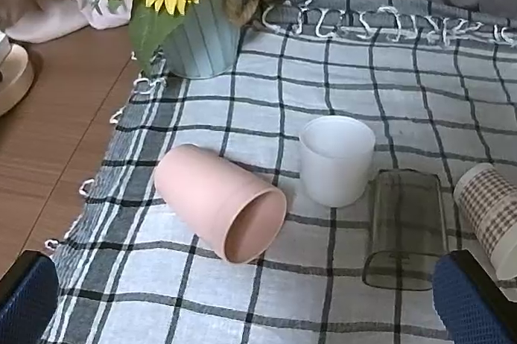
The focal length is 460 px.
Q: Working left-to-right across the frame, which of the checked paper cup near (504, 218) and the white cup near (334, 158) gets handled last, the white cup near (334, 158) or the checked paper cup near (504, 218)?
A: the checked paper cup
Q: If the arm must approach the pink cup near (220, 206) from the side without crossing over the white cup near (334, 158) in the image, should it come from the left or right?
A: left
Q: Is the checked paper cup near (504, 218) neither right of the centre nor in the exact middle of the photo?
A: no
